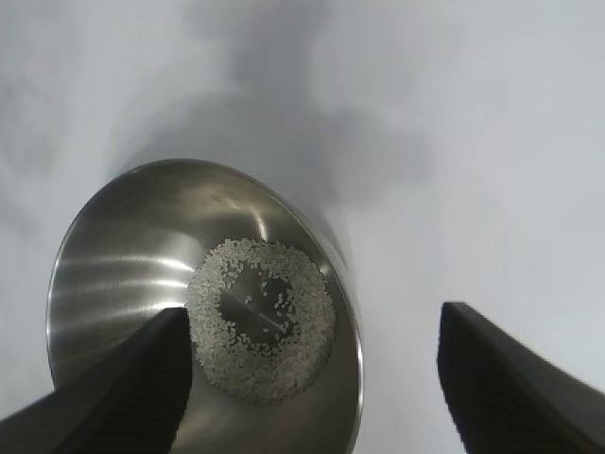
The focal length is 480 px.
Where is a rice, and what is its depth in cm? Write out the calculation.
Pixel: (261, 373)
Opposite edges: (248, 401), (269, 243)
Apparent size = √((269 − 248)² + (401 − 243)²) = 159 px
Real size ≈ 10.7 cm
Depth = focal length × real size / apparent size = 480 × 10.7 / 159 = 32.3 cm
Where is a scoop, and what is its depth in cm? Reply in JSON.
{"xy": [133, 248], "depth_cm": 31.2}
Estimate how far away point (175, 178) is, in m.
0.28
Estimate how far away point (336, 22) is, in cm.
33.2
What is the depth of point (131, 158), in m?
0.38
